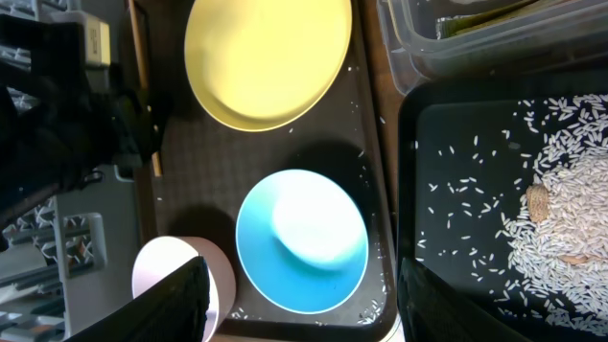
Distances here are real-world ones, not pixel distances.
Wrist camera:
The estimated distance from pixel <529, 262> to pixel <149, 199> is 392 millimeters.
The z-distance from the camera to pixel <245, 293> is 334 millimeters.
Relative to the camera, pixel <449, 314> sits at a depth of 63 millimeters.
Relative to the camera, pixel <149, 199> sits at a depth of 383 millimeters.
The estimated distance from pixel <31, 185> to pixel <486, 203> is 331 millimeters.
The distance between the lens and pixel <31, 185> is 209 millimeters.
